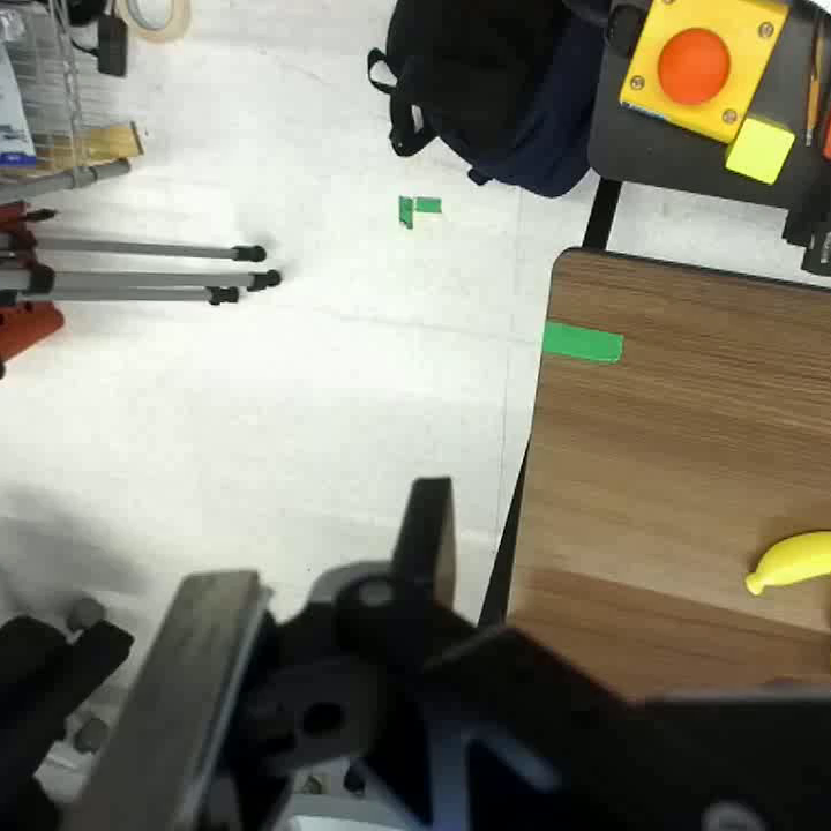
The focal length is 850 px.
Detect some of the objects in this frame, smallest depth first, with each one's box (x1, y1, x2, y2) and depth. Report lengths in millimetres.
- yellow sticky note: [725, 117, 795, 185]; 559 mm
- green tape: [542, 321, 623, 364]; 660 mm
- black backpack: [367, 0, 604, 196]; 935 mm

